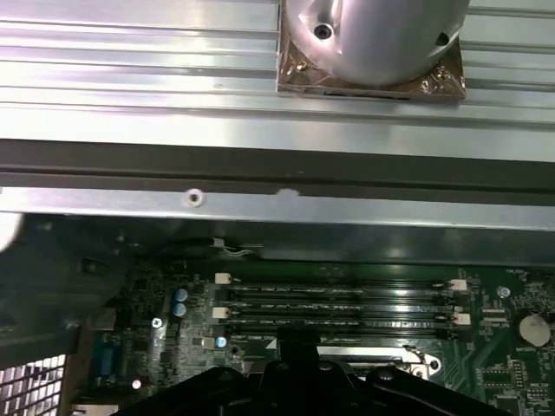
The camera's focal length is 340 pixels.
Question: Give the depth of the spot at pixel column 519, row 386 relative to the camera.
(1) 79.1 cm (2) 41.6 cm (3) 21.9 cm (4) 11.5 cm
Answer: 3

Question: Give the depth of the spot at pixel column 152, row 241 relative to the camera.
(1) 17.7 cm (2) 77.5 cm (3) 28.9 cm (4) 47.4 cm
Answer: 1

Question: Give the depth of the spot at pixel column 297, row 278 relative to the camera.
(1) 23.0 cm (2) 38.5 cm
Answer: 1

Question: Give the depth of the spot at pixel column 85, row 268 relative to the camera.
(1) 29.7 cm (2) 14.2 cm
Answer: 2

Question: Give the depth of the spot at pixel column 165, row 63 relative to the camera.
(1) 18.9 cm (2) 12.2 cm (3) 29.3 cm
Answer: 3

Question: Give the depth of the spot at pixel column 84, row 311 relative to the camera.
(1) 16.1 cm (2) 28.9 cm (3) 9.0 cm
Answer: 1

